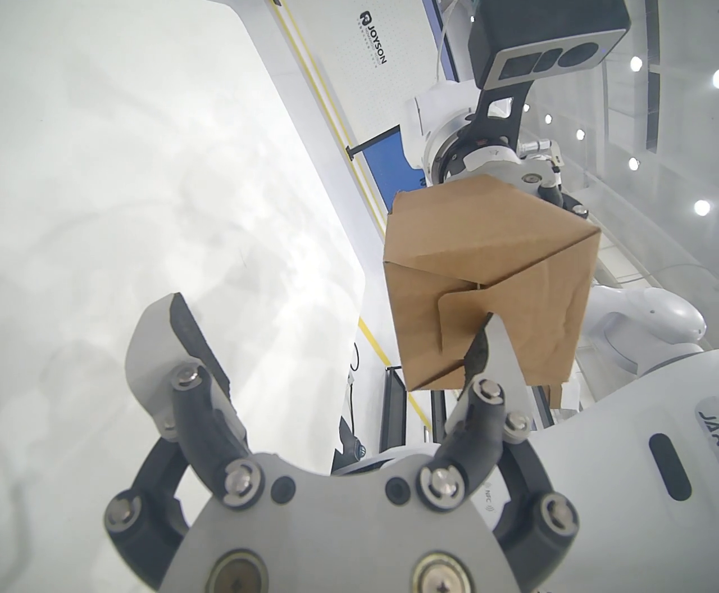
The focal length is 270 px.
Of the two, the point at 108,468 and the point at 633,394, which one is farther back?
I'd go with the point at 633,394.
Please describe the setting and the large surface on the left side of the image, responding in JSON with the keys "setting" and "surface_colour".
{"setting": "bright indoor space with ceiling lights", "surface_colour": "white"}
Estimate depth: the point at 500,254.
Its depth is about 4.1 inches.
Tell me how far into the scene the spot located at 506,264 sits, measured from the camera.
The camera is 4.2 inches from the spot located at 506,264.
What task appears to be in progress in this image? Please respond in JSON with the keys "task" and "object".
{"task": "handling an object with robotic arms", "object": "brown cardboard box"}
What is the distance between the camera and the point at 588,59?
It's about 4.7 inches away.
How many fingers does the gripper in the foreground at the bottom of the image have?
Two fingers
